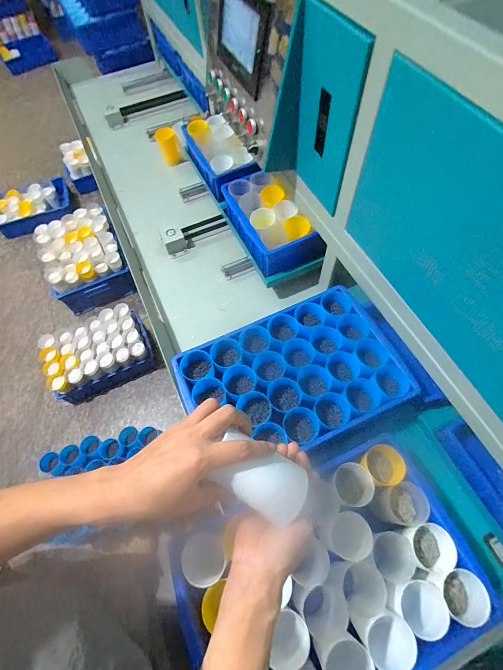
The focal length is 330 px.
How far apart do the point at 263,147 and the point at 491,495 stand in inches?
30.69

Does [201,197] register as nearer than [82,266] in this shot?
Yes

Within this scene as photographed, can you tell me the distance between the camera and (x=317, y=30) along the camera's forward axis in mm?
491

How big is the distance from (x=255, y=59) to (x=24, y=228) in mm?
1579

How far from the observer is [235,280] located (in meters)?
0.917

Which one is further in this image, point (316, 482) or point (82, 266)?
point (82, 266)

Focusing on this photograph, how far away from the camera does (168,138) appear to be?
1050mm

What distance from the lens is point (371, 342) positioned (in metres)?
0.638

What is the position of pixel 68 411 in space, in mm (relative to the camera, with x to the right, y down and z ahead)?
(-728, 305, 1306)

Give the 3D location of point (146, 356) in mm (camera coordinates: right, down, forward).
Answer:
(-406, 84, 1269)

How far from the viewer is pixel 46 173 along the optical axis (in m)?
1.920

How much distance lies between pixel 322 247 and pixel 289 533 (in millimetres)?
642

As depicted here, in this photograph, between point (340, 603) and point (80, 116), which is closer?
point (340, 603)

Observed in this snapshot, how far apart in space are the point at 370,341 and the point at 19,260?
68.34 inches

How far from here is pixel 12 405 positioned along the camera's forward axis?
1.311m

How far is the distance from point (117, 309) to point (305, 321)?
0.889 meters

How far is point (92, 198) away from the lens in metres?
1.745

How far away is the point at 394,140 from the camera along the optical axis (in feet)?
1.605

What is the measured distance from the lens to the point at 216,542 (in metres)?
0.489

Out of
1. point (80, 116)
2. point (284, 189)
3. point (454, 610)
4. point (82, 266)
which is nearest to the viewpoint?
point (454, 610)

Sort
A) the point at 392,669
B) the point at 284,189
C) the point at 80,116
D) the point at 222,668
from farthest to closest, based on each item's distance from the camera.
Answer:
the point at 80,116 > the point at 284,189 > the point at 392,669 > the point at 222,668

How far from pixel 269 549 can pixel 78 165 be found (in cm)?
192.1

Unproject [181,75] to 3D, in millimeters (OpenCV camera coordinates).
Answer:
(-248, -921, 1166)
